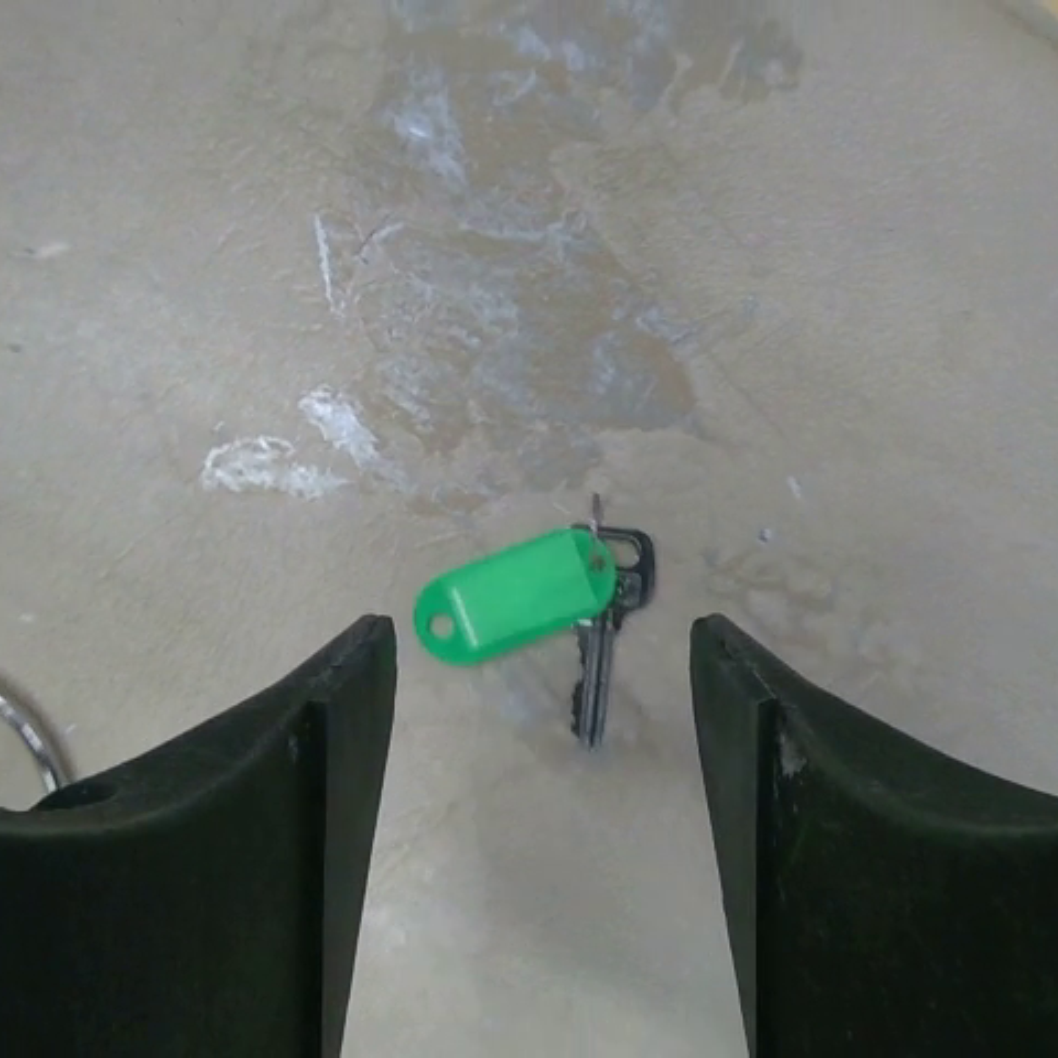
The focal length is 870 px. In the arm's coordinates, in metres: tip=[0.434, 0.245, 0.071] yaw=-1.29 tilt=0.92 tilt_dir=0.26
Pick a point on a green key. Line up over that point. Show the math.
Green key: pixel (523, 594)
Where the gripper would land: (540, 614)
Gap right in the image ≈ -0.004 m
Gap up in the image ≈ 0.004 m
Image right, in the arm's axes = (cos(yaw), sin(yaw)) = (cos(-1.29), sin(-1.29)) = (0.277, -0.961)
Image up, in the arm's axes = (-sin(yaw), cos(yaw)) = (0.961, 0.277)
Move = gap right * image right + gap up * image up = -0.004 * (0.277, -0.961) + 0.004 * (0.961, 0.277) = (0.003, 0.005) m
Target = tip + move = (0.434, 0.245) + (0.003, 0.005) = (0.437, 0.250) m
Distance to move = sqrt(0.003^2 + 0.005^2) = 0.006 m
Lined up before the move (within 0.02 m)? 0.006 < 0.02, so yes
